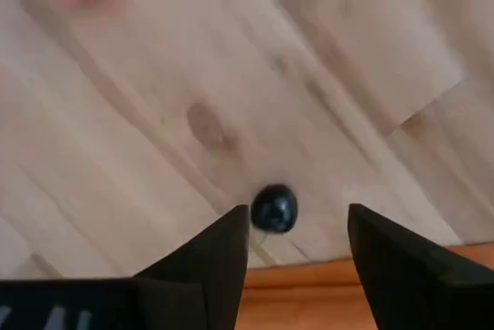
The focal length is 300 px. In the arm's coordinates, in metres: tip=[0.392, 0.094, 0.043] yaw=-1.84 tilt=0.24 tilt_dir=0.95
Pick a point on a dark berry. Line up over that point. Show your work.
Dark berry: pixel (273, 210)
Going straight down, the gripper lands at: (316, 176)
Offset right in the picture ≈ -0.018 m
Offset up in the picture ≈ -0.014 m
Picture right, in the arm's axes = (cos(yaw), sin(yaw)) = (cos(-1.84), sin(-1.84)) = (-0.266, -0.964)
Picture up, in the arm's axes = (-sin(yaw), cos(yaw)) = (0.964, -0.266)
Move = offset right * picture right + offset up * picture up = -0.018 * (-0.266, -0.964) + (-0.014) * (0.964, -0.266) = (-0.009, 0.021) m
Target = tip + move = (0.392, 0.094) + (-0.009, 0.021) = (0.383, 0.115) m
Distance to move = sqrt((-0.009)^2 + 0.021^2) = 0.023 m
Lined up before moving (within 0.02 m)? 0.023 >= 0.02, so no
